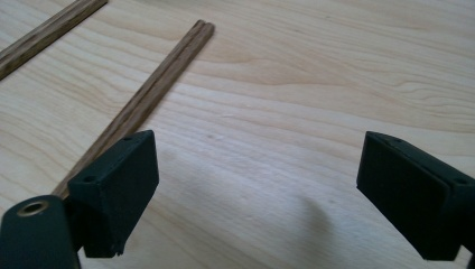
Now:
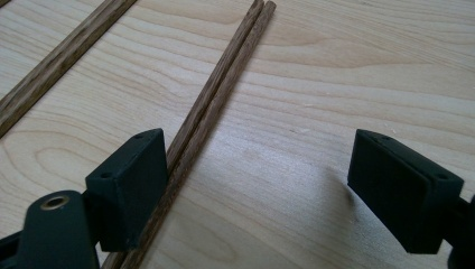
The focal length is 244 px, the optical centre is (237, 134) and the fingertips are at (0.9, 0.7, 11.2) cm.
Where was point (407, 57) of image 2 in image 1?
[323, 79]
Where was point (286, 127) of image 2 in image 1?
[204, 133]
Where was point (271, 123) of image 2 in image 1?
[192, 129]
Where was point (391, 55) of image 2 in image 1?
[310, 76]
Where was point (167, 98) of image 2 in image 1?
[103, 102]
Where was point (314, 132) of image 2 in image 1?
[229, 139]
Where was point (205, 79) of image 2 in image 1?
[139, 86]
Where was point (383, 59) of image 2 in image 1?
[303, 80]
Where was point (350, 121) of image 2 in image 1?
[262, 131]
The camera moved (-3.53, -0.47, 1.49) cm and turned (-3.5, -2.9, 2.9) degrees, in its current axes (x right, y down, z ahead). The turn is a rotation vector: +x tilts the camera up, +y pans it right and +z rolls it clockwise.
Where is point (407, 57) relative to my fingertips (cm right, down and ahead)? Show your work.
In image 1: (323, 79)
Lens distortion: small
Without the rotation = (323, 79) rotated by (3.5, 2.9, -2.9) degrees = (335, 57)
Parallax in x = 335 - 407 = -72 px
Pixels from centre = 335 - 237 = 98 px
Depth = (focal length * move right - pixels from centre * move ahead) / parallax = (244 * (-3.53) - 98 * 1.49) / (-72) = (-861.32 - 146.02) / (-72) = -1007.34 / (-72) = 14.0 cm
Right of the camera = (x - centre x) * depth / focal length = (407 - 237) * 14.0 / 244 = 9.8 cm
Down from the camera = (y - centre y) * depth / focal length = (57 - 134) * 14.0 / 244 = -4.4 cm
Offset = (right, down, depth) - fingertips = (9.8, -4.4, 14.0) - (0.9, 0.7, 11.2) = (8.9, -5.1, 2.8) cm
Between the fingers? no
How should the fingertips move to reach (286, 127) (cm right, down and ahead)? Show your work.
In image 1: (204, 133)
Lens distortion: small
Without the rotation = (204, 133) rotated by (3.5, 2.9, -2.9) degrees = (216, 119)
Parallax in x = 216 - 286 = -70 px
Pixels from centre = 216 - 237 = -21 px
Depth = (focal length * move right - pixels from centre * move ahead) / parallax = (244 * (-3.53) - (-21) * 1.49) / (-70) = (-861.32 - (-31.29)) / (-70) = -830.03 / (-70) = 11.9 cm
Right of the camera = (x - centre x) * depth / focal length = (286 - 237) * 11.9 / 244 = 2.4 cm
Down from the camera = (y - centre y) * depth / focal length = (127 - 134) * 11.9 / 244 = -0.3 cm
Offset = (right, down, depth) - fingertips = (2.4, -0.3, 11.9) - (0.9, 0.7, 11.2) = (1.5, -1.0, 0.7) cm
Between the fingers? maybe
